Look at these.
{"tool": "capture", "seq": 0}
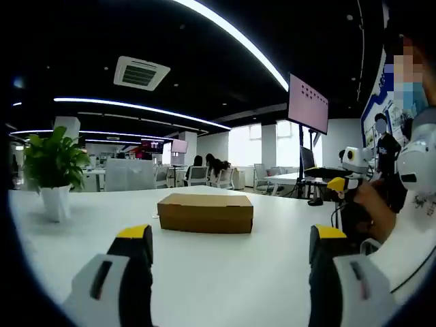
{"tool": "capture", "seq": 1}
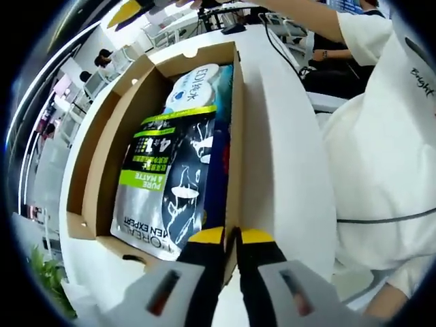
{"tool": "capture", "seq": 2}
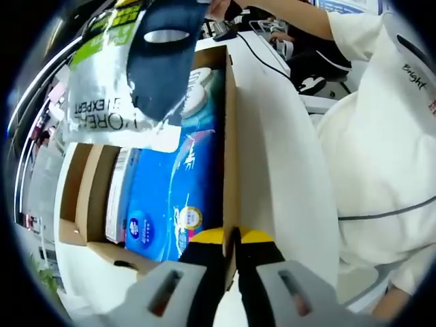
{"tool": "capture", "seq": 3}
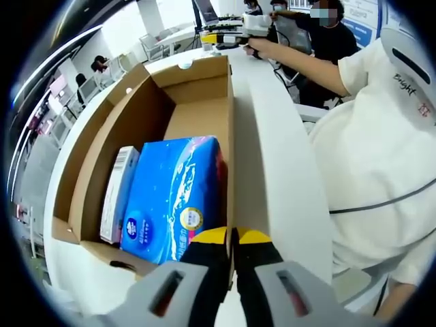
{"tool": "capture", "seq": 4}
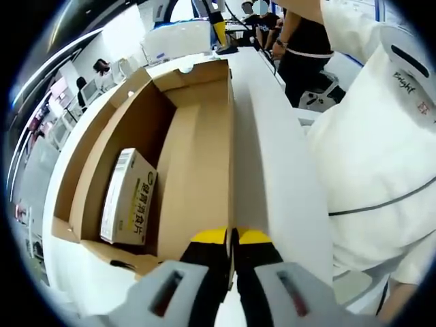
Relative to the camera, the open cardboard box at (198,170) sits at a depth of 8.1 inches.
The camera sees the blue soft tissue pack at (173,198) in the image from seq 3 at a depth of 5.0 inches.
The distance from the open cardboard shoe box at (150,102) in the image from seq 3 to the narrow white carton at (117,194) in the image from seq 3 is 7.2 inches.
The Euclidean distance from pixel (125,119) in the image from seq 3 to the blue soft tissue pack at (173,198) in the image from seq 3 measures 6.0 inches.
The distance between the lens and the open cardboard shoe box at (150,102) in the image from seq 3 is 8.9 inches.
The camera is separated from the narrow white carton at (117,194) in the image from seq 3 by 5.1 inches.
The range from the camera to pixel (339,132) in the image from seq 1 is 7.3 inches.
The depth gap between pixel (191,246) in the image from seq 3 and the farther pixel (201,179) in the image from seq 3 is 2.2 inches.
